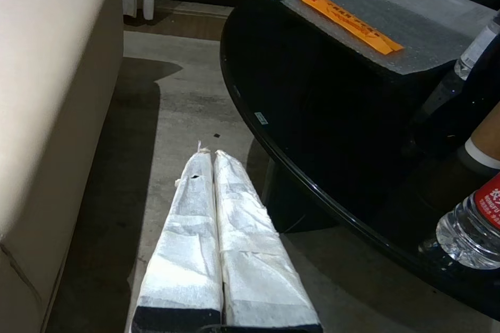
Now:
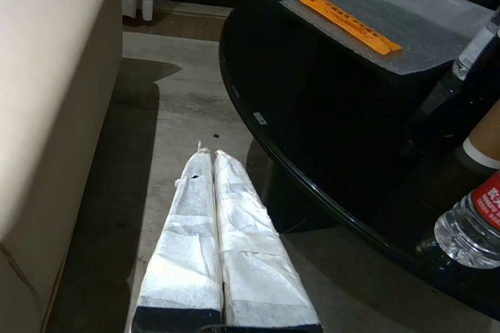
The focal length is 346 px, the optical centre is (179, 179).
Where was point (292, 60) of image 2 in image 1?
[294, 59]
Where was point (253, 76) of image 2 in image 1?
[254, 76]
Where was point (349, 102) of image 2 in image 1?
[350, 102]
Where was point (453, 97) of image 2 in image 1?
[454, 97]
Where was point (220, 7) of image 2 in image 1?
[221, 6]
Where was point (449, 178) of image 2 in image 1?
[451, 178]
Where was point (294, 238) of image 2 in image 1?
[294, 238]
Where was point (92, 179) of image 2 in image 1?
[93, 179]
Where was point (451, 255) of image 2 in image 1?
[453, 256]
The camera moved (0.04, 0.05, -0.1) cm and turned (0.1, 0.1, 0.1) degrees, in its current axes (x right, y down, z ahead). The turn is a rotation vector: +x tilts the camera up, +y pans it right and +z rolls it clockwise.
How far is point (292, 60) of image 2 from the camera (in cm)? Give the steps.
Match in image 1: (294, 59)
Lens distortion: small
Without the rotation = (294, 59) rotated by (-0.1, -0.1, -0.1) degrees = (293, 60)
Shift in x = 293 - 292 = 1 px, too small to triangulate
Depth ≈ 60.0 cm
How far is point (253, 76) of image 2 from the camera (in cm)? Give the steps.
Match in image 1: (254, 76)
Lens distortion: small
Without the rotation = (254, 76) rotated by (-0.1, -0.1, -0.1) degrees = (253, 77)
Shift in y = 77 - 76 = 1 px, too small to triangulate
Depth ≈ 55.3 cm
